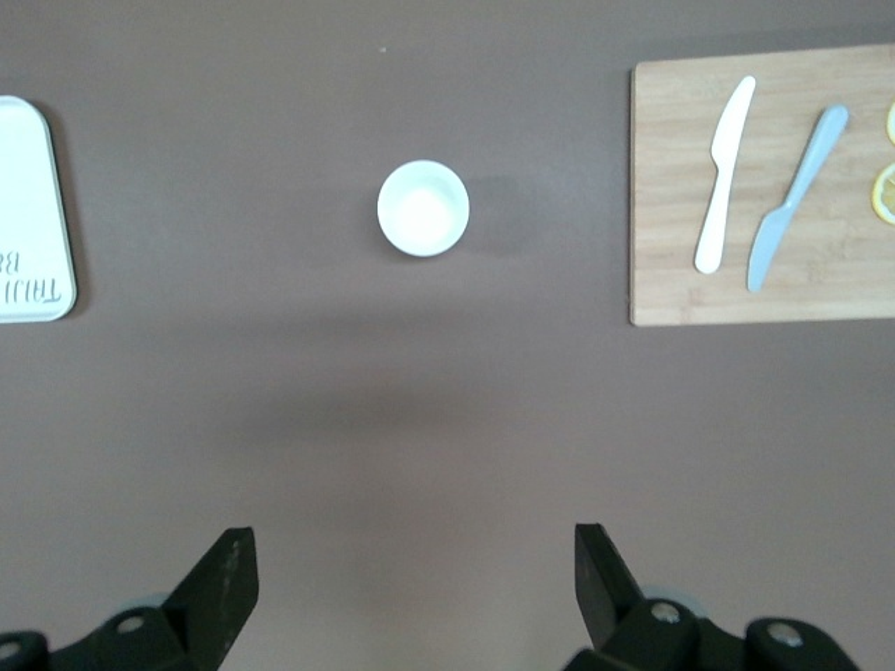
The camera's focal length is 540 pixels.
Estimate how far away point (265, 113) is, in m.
0.519
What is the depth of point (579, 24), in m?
0.488
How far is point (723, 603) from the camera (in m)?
0.574
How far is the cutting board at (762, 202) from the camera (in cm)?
47.9
